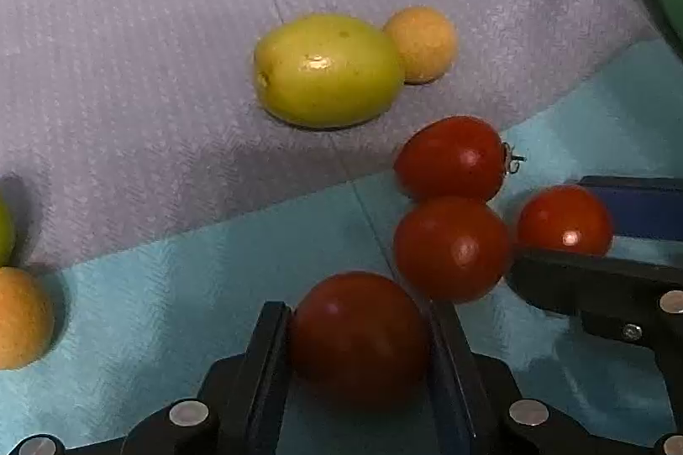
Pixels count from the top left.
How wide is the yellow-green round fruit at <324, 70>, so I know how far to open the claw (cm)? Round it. The yellow-green round fruit at <324, 70> is roughly 4 cm across.
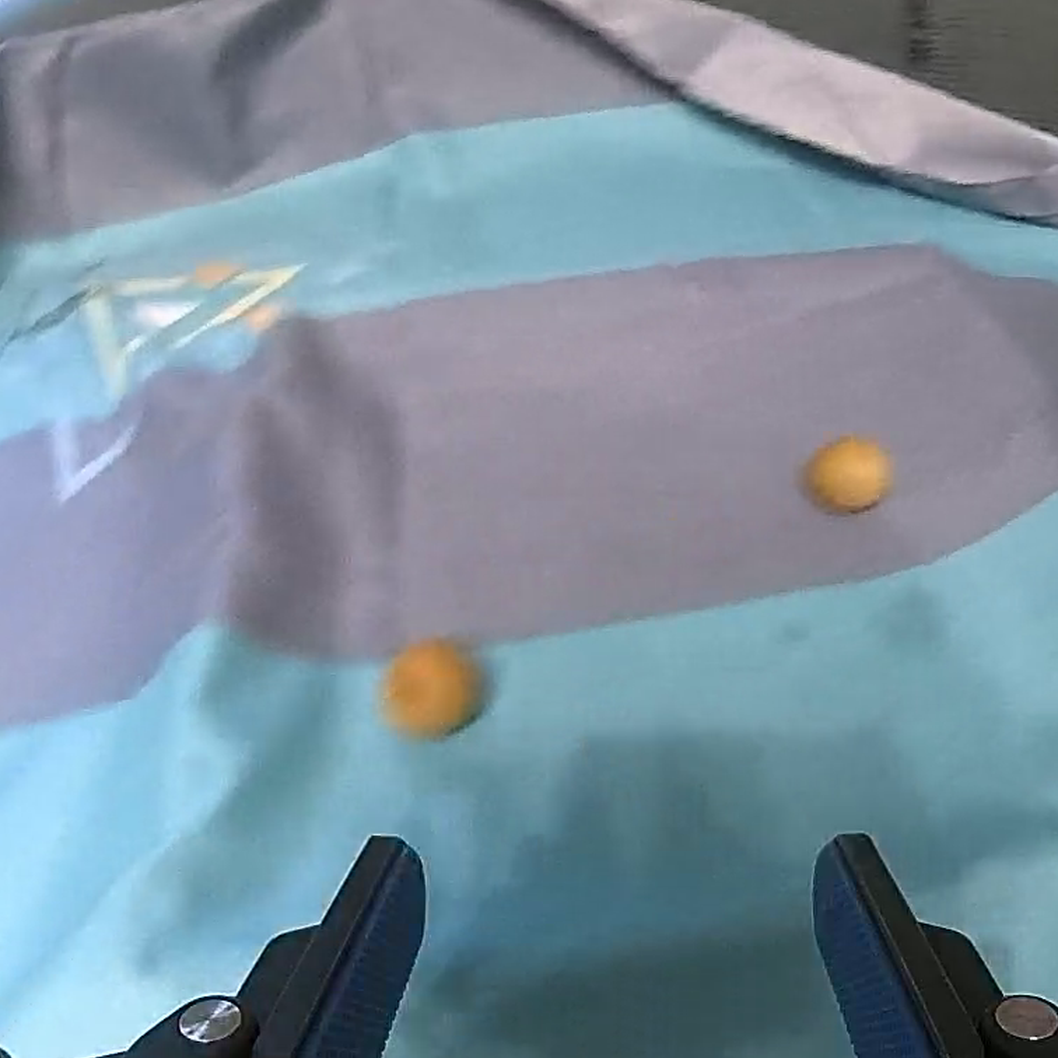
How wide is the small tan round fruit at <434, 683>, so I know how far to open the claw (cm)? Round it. The small tan round fruit at <434, 683> is roughly 3 cm across.
